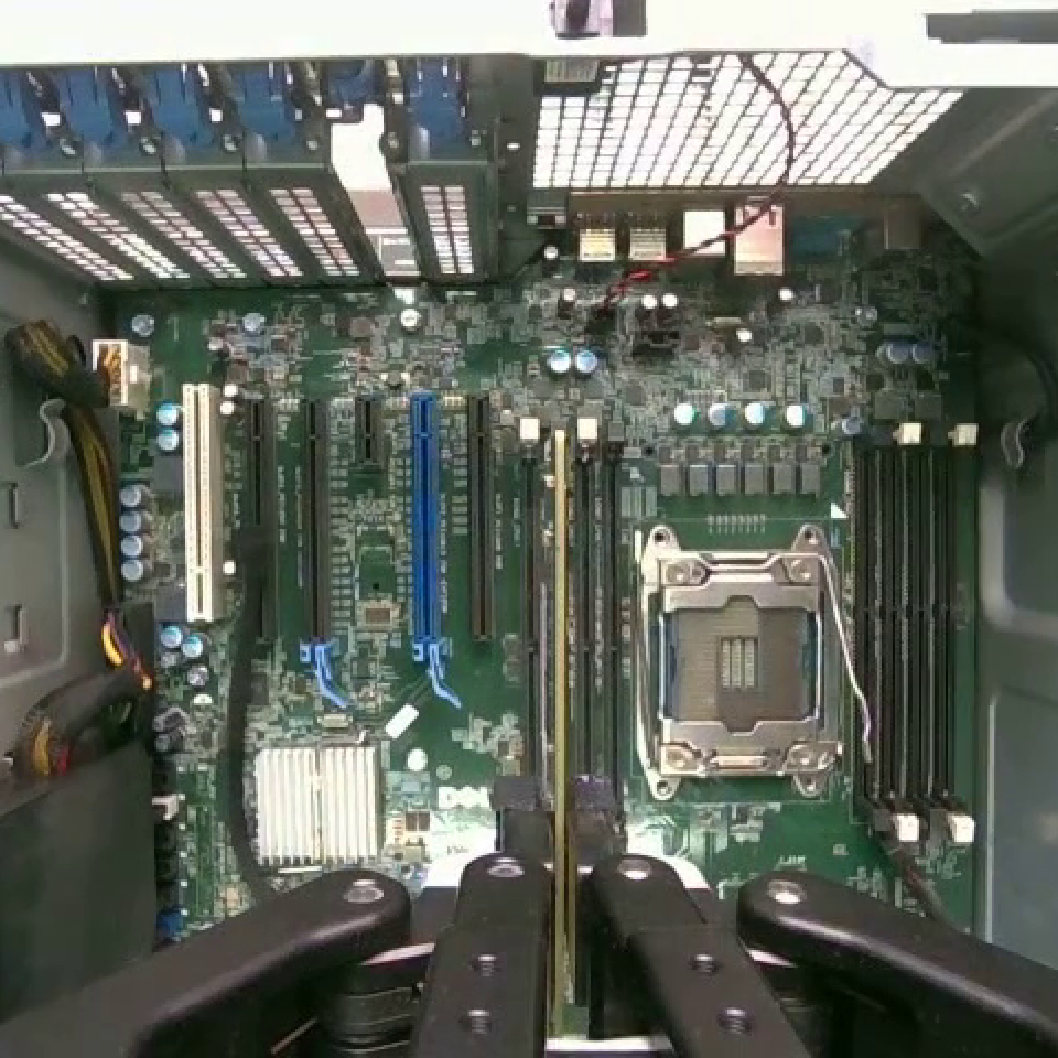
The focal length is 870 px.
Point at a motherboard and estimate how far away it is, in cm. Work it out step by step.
Position in the image: (635, 538)
Edges: (126, 587), (973, 572)
Span in pixels = √((973 − 126)² + (587 − 572)²) = 847 px
Actual span ≈ 32.3 cm
Depth = focal length × actual span / span in pixels = 870 × 32.3 / 847 = 33.2 cm
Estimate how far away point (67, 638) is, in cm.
30.2
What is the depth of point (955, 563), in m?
0.326
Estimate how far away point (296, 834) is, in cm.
32.6
